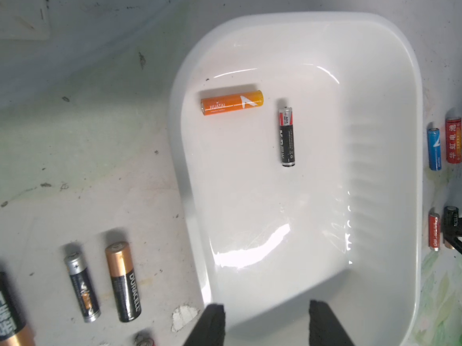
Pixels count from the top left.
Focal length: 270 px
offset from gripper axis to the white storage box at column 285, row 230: Right by 1.5 cm, down by 6.6 cm.
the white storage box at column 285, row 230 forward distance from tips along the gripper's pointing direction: 10.9 cm.
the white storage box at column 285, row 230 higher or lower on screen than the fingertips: Higher.
